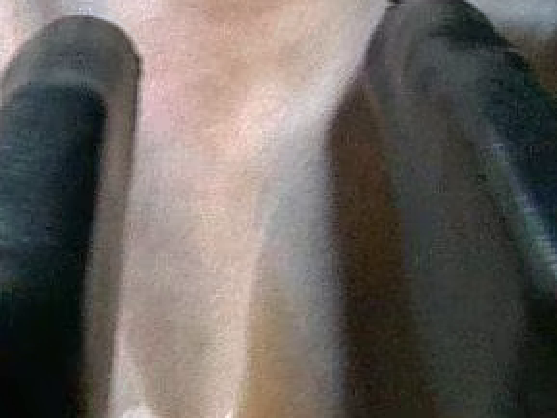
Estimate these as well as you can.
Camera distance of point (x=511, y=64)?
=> Around 77 millimetres.
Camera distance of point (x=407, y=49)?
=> Around 87 millimetres.
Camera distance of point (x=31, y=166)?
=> Around 63 millimetres.
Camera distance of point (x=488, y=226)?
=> Around 65 millimetres.
